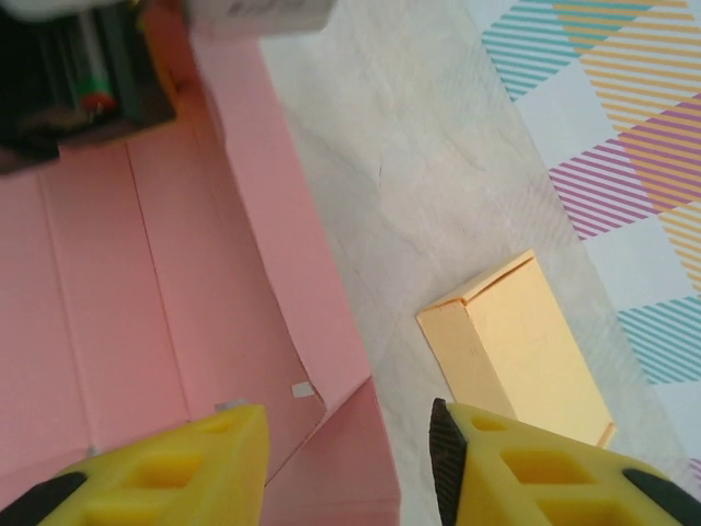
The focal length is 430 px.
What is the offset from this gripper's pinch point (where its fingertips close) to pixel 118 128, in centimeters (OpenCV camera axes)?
(-6.1, -7.1, 2.0)

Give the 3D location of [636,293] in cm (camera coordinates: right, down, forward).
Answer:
(31.1, 3.0, 45.5)

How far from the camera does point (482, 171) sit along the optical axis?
41.0cm

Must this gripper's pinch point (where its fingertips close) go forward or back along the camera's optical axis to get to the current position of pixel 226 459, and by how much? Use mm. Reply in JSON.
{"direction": "back", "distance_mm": 27}

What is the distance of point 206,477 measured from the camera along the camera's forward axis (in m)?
0.062

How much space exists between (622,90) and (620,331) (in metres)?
0.251

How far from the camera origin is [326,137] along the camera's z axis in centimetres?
30.8

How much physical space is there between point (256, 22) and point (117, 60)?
0.037m

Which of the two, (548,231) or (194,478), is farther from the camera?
(548,231)

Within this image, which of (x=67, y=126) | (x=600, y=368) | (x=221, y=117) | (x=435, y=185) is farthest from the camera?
(x=600, y=368)

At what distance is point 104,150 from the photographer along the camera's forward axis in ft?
0.707

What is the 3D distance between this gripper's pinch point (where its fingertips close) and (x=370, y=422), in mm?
64

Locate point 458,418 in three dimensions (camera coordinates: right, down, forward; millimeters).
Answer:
(21, 29, 80)

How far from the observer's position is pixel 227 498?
0.210 ft

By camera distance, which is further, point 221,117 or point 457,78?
point 457,78

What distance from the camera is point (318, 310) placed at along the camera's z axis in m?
0.146

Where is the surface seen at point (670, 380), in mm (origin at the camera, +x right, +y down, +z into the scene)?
(349, 125, 457)

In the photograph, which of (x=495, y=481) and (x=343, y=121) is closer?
(x=495, y=481)

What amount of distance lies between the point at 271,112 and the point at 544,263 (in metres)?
0.351

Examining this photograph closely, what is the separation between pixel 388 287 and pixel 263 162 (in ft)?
0.556

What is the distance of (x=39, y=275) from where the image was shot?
0.185 m

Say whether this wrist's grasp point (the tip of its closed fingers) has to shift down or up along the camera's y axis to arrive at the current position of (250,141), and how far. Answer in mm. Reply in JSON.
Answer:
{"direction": "up", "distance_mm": 76}

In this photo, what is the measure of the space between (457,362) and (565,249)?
9.54 inches

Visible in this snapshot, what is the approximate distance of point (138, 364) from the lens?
197 mm

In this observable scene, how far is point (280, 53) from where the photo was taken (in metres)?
0.307

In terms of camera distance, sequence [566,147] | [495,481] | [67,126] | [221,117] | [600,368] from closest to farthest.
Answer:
1. [495,481]
2. [67,126]
3. [221,117]
4. [600,368]
5. [566,147]

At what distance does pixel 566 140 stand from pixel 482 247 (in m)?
0.189
